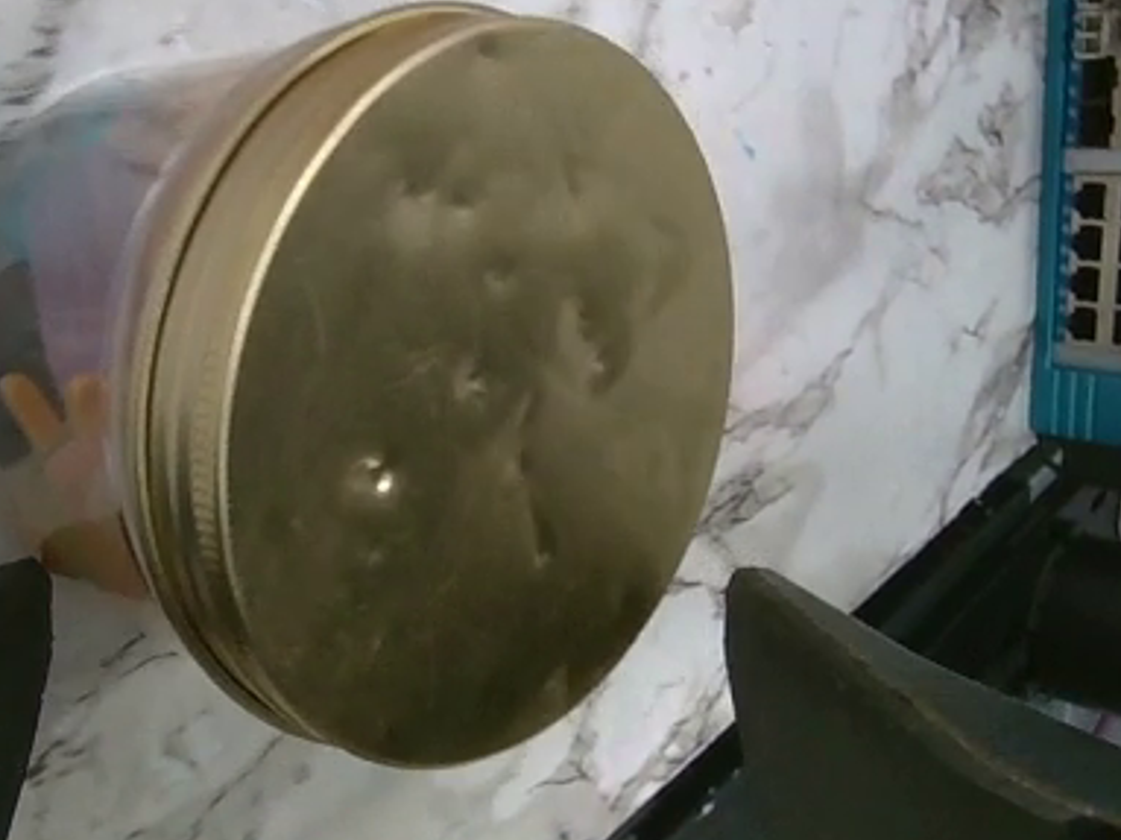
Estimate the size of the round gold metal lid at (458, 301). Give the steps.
True span ~ 7.5 cm
Edge pixels: (358, 753), (521, 18)
Span in pixels = sqrt((521 - 358)**2 + (753 - 18)**2) = 753 px
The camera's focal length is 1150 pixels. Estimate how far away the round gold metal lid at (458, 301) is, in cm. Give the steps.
Distance from the camera = focal length * true span / span in pixels = 1150 * 7.5 / 753 = 11.5 cm
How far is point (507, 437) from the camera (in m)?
0.12
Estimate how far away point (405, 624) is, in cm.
11.8
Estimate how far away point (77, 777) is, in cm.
17.4
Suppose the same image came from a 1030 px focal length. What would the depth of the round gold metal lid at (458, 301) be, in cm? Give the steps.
Distance from the camera = focal length * true span / span in pixels = 1030 * 7.5 / 753 = 10.3 cm
